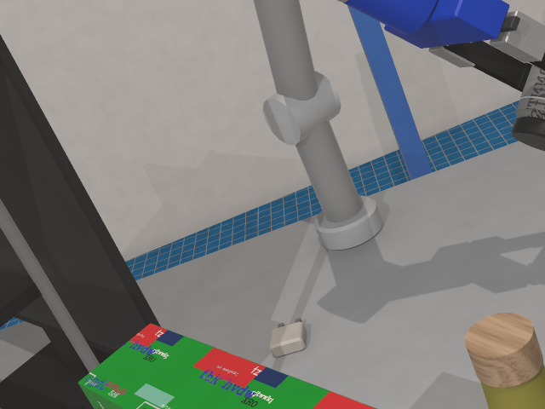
Prompt: Which is nearer to us in this shot, the plug at (288, 338) or pixel (431, 210)?
Response: plug at (288, 338)

Prompt: Checking: how far is pixel (263, 349) from my camera right now in centimetres?
Response: 97.9

Prompt: In this picture, how far from the camera is pixel (159, 339) in centimetres?
Response: 46.4

Prompt: Looking at this photo, what's the depth of pixel (345, 388) in centimetres?
Response: 86.0

Prompt: Estimate the true distance between pixel (484, 18) and the plug at (288, 338). Use centimetres.
Response: 45.2

Prompt: Give me the depth of pixel (376, 360). Use centimetres.
Response: 88.1

Prompt: How far back from the lens is pixel (484, 18) in centimetres?
Response: 63.0

